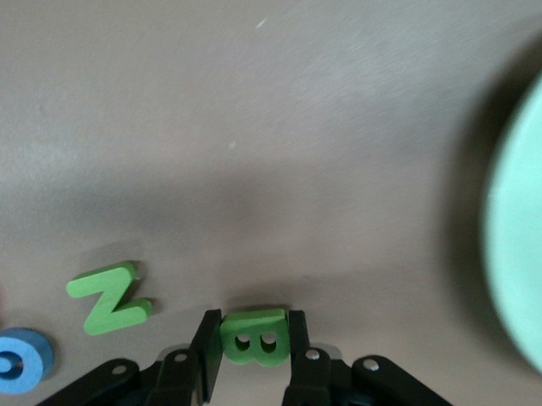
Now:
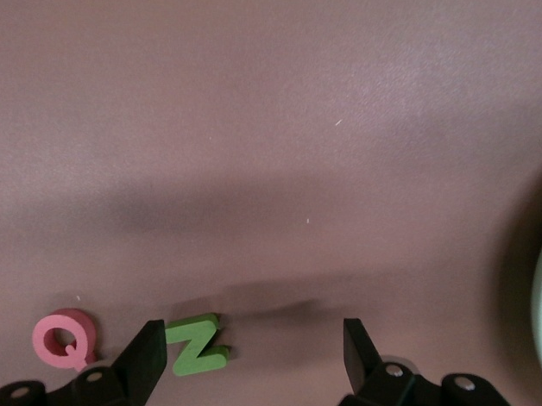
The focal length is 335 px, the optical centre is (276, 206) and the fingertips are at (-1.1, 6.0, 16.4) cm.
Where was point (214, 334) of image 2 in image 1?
[130, 284]
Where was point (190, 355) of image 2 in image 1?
[103, 310]
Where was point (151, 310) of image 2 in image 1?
[57, 261]
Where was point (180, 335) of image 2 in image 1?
[90, 287]
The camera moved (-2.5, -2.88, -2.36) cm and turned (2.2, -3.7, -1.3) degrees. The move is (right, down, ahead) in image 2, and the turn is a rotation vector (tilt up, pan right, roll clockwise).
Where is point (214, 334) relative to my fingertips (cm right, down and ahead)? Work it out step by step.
Same point in image 1: (130, 284)
Lens distortion: small
Without the rotation = (130, 284) rotated by (-2.2, 3.7, 1.3) degrees = (152, 292)
Disparity in x = 152 - 214 = -62 px
Pixels from centre = 152 - 276 = -124 px
Depth = (focal length * move right - pixels from centre * move ahead) / disparity = (335 * (-2.5) - (-124) * (-2.36)) / (-62) = (-837.5 - 292.64) / (-62) = -1130.14 / (-62) = 18.2 cm
Right of the camera = (x - centre x) * depth / focal length = (214 - 276) * 18.2 / 335 = -3.4 cm
Down from the camera = (y - centre y) * depth / focal length = (334 - 206) * 18.2 / 335 = 7.0 cm
From the fingertips = (right, down, depth) - fingertips = (-3.4, 7.0, 18.2) - (-1.1, 6.0, 16.4) = (-2.3, 1.0, 1.8) cm
Between the fingers? no
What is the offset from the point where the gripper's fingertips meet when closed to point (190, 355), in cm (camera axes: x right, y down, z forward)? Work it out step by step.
Same point in image 1: (103, 310)
Lens distortion: small
Without the rotation = (103, 310) rotated by (-2.2, 3.7, 1.3) degrees = (125, 317)
Disparity in x = 125 - 190 = -65 px
Pixels from centre = 125 - 276 = -151 px
Depth = (focal length * move right - pixels from centre * move ahead) / disparity = (335 * (-2.5) - (-151) * (-2.36)) / (-65) = (-837.5 - 356.36) / (-65) = -1193.86 / (-65) = 18.4 cm
Right of the camera = (x - centre x) * depth / focal length = (190 - 276) * 18.4 / 335 = -4.7 cm
Down from the camera = (y - centre y) * depth / focal length = (355 - 206) * 18.4 / 335 = 8.2 cm
From the fingertips = (right, down, depth) - fingertips = (-4.7, 8.2, 18.4) - (-1.1, 6.0, 16.4) = (-3.6, 2.2, 2.0) cm
Between the fingers? no
